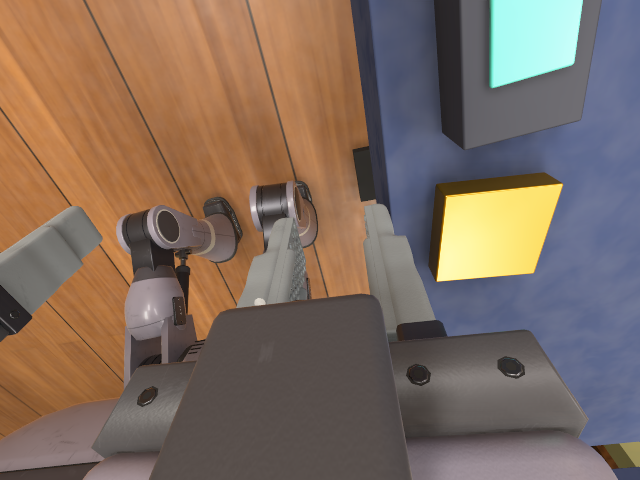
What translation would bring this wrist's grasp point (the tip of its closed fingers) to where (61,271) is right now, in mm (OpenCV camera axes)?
(-157, 21, 23)

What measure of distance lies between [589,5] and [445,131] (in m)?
0.104

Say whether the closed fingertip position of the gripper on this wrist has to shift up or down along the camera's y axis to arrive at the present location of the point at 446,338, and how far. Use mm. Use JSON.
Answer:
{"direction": "down", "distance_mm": 25}

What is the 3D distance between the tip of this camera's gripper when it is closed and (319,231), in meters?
1.059

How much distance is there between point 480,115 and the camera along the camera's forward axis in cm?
21.5

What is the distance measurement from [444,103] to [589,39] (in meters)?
0.087

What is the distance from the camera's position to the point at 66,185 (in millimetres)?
1112

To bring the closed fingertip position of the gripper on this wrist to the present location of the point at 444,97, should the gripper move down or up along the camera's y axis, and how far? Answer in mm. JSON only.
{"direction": "up", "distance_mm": 108}

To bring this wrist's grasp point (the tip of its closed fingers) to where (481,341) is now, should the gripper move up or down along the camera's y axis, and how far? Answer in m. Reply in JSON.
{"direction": "down", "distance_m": 0.025}

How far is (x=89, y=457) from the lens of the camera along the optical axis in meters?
0.324

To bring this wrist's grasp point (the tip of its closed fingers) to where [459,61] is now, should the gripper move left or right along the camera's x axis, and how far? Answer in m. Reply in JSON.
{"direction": "right", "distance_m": 0.082}

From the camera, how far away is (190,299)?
4.643 ft

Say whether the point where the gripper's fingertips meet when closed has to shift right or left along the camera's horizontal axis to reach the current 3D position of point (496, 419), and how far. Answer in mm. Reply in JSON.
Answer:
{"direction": "right", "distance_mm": 24}

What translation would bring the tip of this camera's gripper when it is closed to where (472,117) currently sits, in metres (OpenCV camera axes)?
(0.098, -0.082, 0.057)

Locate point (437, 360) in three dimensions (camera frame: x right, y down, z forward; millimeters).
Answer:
(25, 25, 66)

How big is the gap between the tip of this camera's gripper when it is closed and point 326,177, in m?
0.962

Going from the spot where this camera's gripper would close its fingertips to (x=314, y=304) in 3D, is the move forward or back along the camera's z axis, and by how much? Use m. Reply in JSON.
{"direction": "back", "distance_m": 0.103}

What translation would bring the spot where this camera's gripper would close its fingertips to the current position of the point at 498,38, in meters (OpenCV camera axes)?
(0.100, -0.117, 0.028)

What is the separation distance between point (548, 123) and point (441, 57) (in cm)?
8.8

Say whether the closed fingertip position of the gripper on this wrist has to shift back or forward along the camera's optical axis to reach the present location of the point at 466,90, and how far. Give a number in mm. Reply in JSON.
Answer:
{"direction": "forward", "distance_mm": 48}
